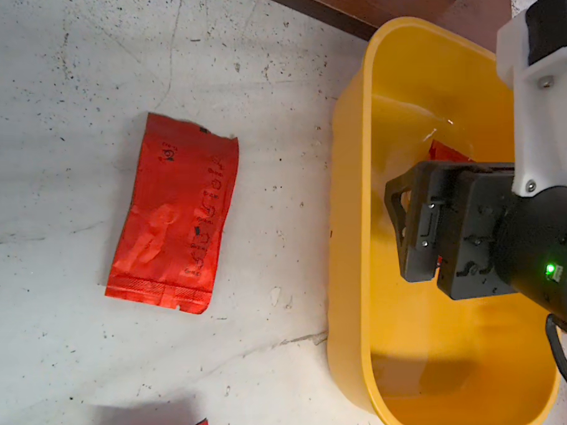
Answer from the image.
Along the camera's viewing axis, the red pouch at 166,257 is 232 millimeters out.
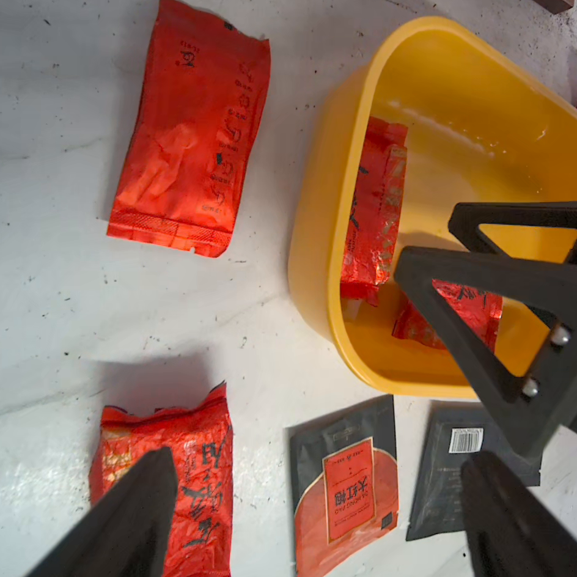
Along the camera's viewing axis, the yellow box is 293 millimeters out.
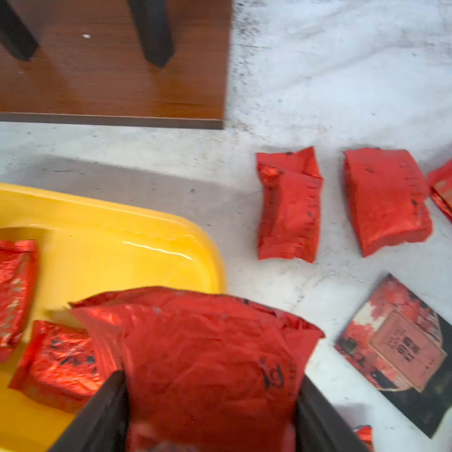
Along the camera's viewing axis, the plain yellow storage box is 256 millimeters out.
